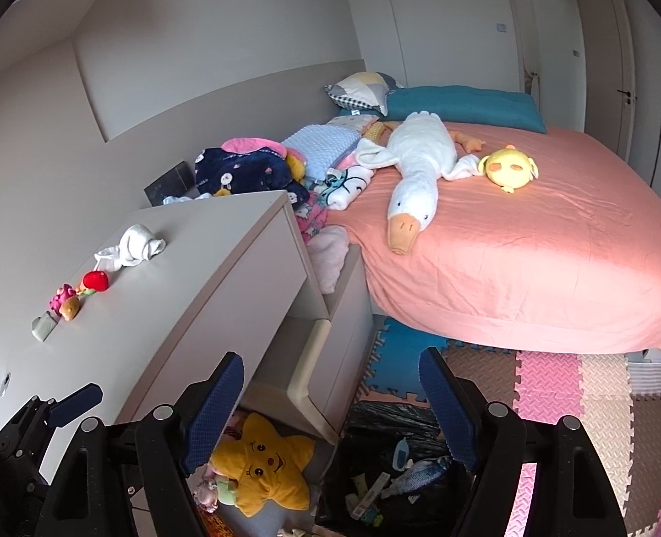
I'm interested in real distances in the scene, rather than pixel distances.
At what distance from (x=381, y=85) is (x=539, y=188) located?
51.93 inches

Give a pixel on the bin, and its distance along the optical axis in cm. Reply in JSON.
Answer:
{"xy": [363, 413], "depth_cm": 64.9}

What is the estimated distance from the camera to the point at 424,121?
1.00 meters

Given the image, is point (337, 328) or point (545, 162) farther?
point (545, 162)

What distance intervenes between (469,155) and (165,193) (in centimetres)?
108.5

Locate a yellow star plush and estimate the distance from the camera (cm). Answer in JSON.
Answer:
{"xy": [263, 466], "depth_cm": 66.1}

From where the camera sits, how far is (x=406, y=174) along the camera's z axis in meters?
0.85

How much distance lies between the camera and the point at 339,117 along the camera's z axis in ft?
5.04

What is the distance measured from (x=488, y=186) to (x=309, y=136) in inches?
27.97

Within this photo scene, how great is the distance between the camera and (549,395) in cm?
67.2

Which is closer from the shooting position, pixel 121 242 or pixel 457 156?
pixel 121 242

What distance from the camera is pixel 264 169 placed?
2.136 ft

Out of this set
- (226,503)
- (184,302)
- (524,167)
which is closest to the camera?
(184,302)

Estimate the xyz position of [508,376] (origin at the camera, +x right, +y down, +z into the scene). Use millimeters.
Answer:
(620, 368, 782)

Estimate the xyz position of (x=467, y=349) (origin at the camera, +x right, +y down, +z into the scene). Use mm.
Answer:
(504, 291, 915)

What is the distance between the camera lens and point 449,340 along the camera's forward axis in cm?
96.0

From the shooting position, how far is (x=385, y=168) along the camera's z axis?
40.82 inches

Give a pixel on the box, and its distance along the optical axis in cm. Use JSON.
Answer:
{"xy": [370, 489], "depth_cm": 60.6}

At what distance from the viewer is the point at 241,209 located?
0.42 meters

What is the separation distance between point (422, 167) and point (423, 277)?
1.167 feet
